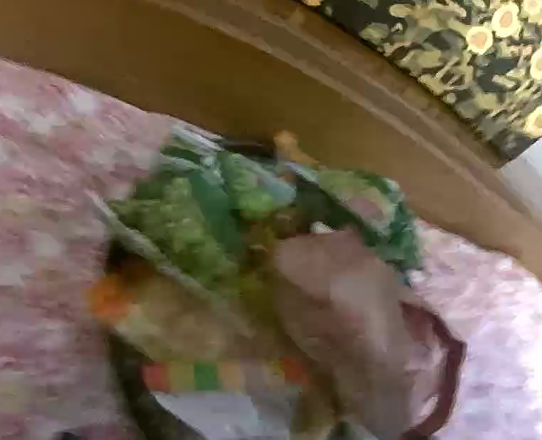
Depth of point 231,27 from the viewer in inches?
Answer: 6.5 inches.
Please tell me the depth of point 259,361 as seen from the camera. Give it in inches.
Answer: 4.9 inches.
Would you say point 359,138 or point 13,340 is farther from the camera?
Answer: Point 359,138.
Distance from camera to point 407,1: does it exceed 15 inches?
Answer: No.
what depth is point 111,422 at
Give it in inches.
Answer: 4.9 inches.
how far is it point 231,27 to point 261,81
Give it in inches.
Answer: 1.2 inches.
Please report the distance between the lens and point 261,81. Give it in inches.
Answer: 7.4 inches.
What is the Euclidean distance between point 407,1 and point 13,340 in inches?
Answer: 9.3 inches.
